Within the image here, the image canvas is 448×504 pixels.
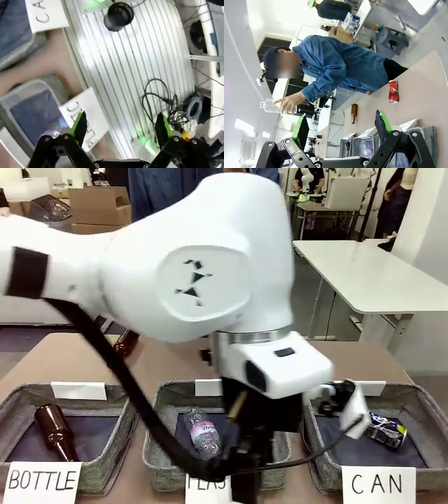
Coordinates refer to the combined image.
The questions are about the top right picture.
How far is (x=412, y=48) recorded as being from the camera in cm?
162.6

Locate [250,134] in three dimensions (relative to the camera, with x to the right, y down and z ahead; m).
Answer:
(-2.109, 1.183, 2.492)

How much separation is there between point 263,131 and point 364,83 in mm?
3894

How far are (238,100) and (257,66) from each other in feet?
3.287

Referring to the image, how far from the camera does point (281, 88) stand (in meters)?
5.746

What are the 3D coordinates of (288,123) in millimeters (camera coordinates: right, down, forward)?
(-2167, 1707, 5323)

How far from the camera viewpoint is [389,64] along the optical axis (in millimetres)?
925

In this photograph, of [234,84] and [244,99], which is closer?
[234,84]

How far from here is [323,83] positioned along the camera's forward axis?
2.457ft

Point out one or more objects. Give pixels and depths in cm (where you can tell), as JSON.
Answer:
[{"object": "clear bottle", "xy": [268, 105]}, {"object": "red can", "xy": [393, 91], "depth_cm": 67.6}]

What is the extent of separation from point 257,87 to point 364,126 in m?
2.955

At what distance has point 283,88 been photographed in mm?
5775

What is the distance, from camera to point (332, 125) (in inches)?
119.32

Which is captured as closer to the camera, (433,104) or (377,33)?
(433,104)

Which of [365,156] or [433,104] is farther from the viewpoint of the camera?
[365,156]

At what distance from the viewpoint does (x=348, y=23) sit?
2106mm

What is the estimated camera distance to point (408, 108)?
0.575 meters

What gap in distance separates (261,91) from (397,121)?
3.516 metres
